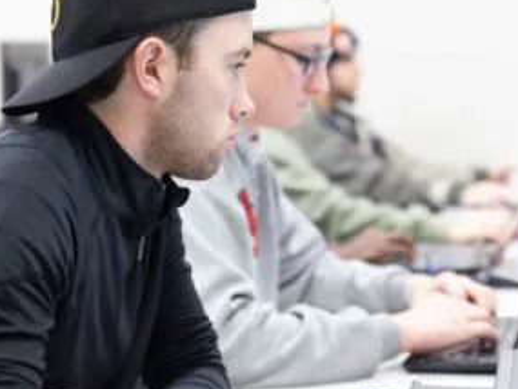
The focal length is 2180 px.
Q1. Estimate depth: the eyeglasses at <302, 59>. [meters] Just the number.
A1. 3.61

